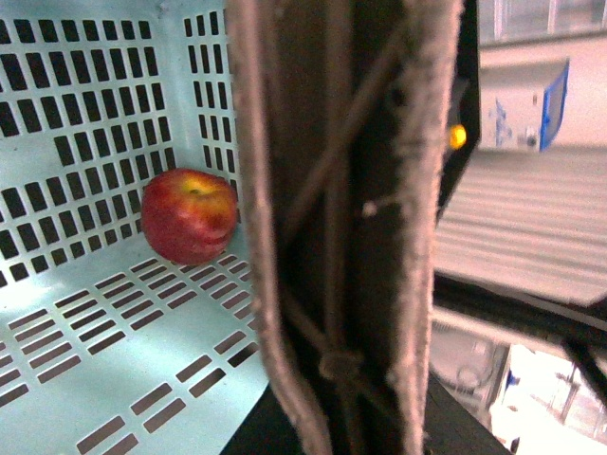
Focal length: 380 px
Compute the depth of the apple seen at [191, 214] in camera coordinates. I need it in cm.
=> Close to 29.5cm.
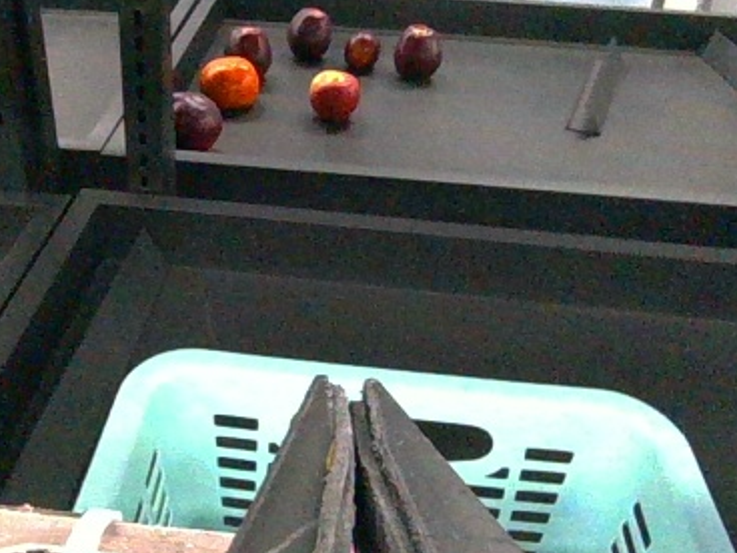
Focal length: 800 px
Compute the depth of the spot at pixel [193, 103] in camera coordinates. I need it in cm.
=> Close to 102.5cm.
